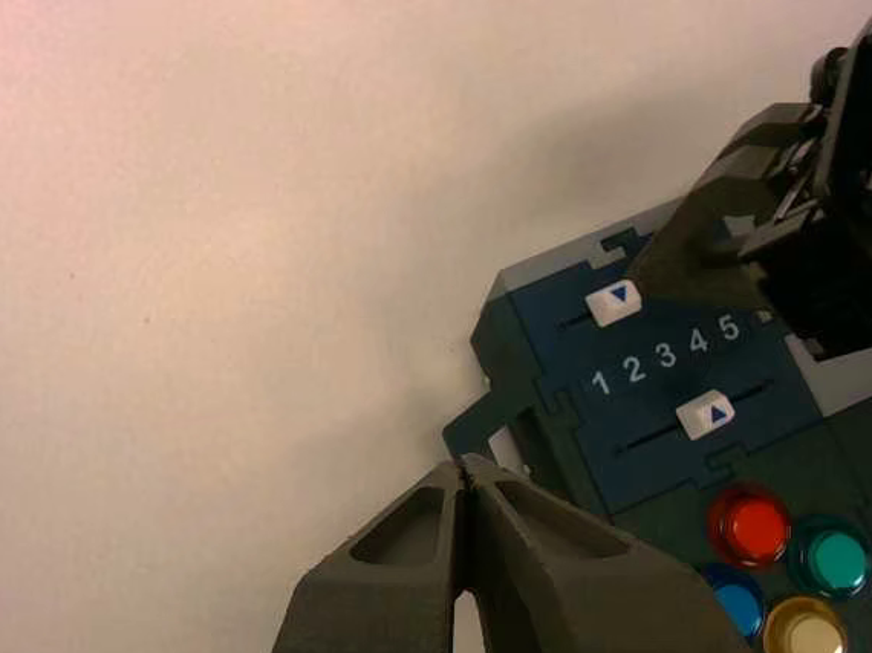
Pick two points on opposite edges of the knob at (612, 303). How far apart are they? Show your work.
True size ≈ 2.1 cm
Opposite edges: (591, 313), (638, 292)
Size in the image = √((638 - 591)² + (313 - 292)²) = 51 px
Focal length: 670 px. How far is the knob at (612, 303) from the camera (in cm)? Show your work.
Distance from the camera = focal length × true size / size in the image = 670 × 2.1 / 51 = 27.6 cm
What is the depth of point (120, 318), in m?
0.36
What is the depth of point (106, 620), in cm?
33.6
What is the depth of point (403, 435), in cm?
35.3
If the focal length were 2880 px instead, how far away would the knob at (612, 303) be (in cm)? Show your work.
Distance from the camera = focal length × true size / size in the image = 2880 × 2.1 / 51 = 118.6 cm
